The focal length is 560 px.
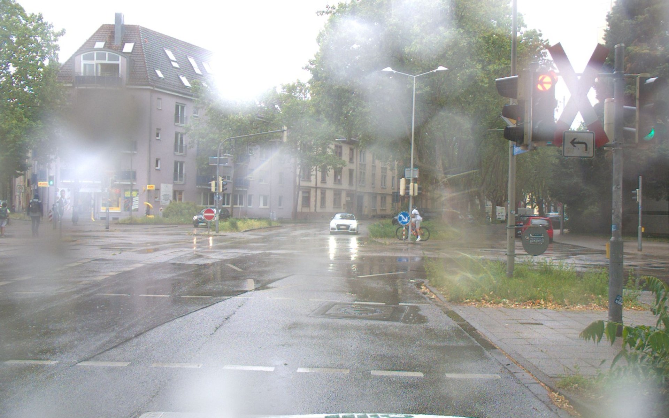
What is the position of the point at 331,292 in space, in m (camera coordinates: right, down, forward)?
(-0.14, 1.46, 9.86)

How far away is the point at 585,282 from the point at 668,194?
394 centimetres

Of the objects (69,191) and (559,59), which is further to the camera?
(69,191)

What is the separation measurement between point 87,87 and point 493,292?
5072cm

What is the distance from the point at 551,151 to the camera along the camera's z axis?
7157mm

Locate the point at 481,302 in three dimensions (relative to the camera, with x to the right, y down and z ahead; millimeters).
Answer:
(2311, 1502, 9189)

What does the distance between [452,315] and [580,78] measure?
4.13m

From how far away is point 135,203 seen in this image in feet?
173

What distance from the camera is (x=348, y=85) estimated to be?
34.2 metres

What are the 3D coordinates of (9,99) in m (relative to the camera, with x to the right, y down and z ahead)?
(-20.28, -6.24, 34.54)

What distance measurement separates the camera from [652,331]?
737cm

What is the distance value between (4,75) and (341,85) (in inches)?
824

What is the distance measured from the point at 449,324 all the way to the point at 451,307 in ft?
4.34

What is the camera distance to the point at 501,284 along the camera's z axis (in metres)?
9.92

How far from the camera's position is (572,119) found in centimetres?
700

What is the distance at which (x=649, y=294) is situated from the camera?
1072cm

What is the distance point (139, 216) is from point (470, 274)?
154 feet

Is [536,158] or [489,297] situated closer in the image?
[536,158]

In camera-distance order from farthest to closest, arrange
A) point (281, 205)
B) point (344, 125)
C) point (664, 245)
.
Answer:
point (281, 205) > point (344, 125) > point (664, 245)

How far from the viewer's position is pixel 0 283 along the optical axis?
10334 millimetres

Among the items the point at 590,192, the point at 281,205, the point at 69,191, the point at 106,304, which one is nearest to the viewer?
the point at 106,304

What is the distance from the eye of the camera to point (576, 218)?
45.5m

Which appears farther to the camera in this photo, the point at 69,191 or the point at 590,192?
the point at 69,191
